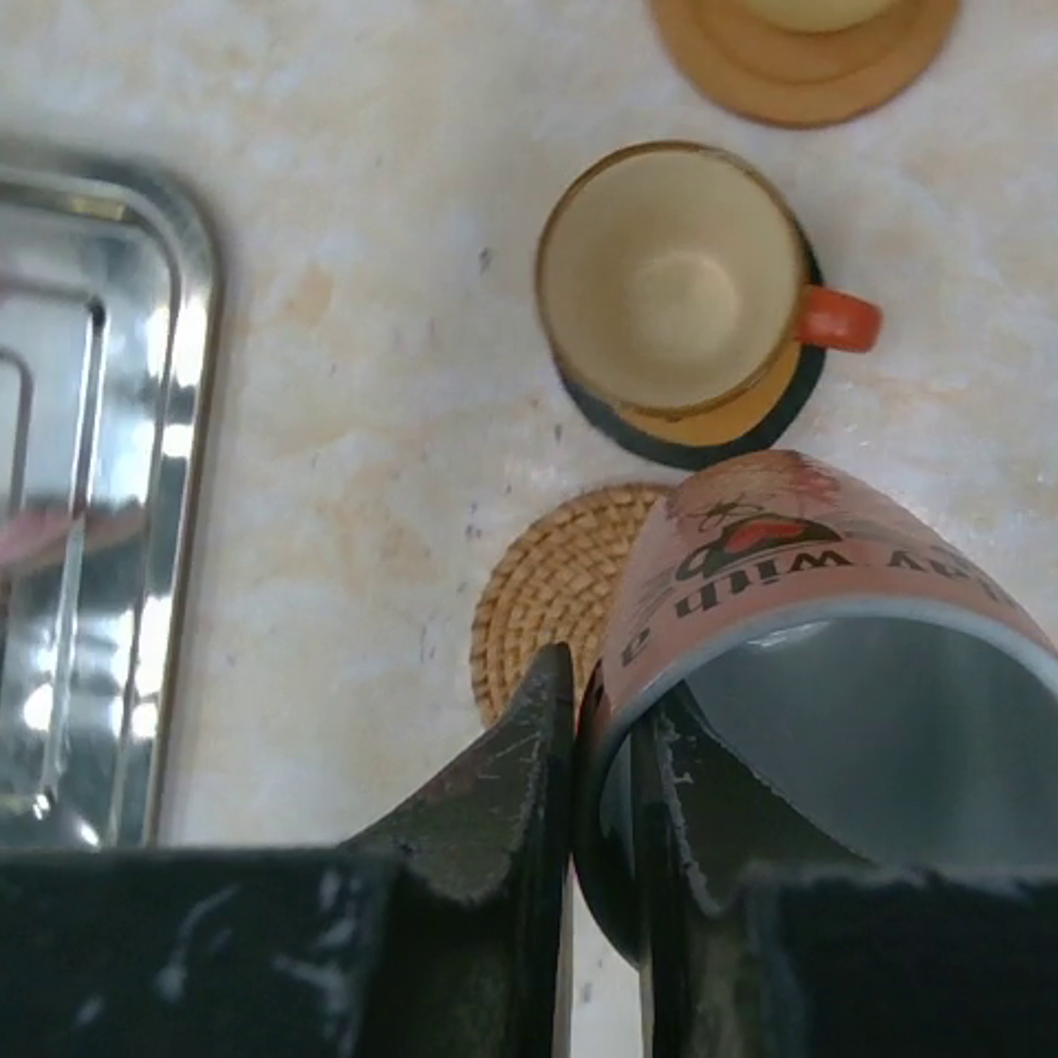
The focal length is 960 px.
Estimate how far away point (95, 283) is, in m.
0.300
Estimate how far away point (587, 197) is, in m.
0.229
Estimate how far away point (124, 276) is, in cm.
29.9
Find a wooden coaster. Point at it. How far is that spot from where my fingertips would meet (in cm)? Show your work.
Where the fingertips would meet: at (612, 667), depth: about 14.9 cm
Wooden coaster: at (880, 76), depth: about 26.8 cm
Forward = object depth - fingertip depth = 26.8 - 14.9 = 11.9 cm
Right of the fingertips: about 7.3 cm
Down from the fingertips: about -15.0 cm
Straight-line distance = sqrt(forward^2 + right^2 + down^2) = sqrt(11.9^2 + 7.3^2 + (-15.0)^2) = 20.5 cm
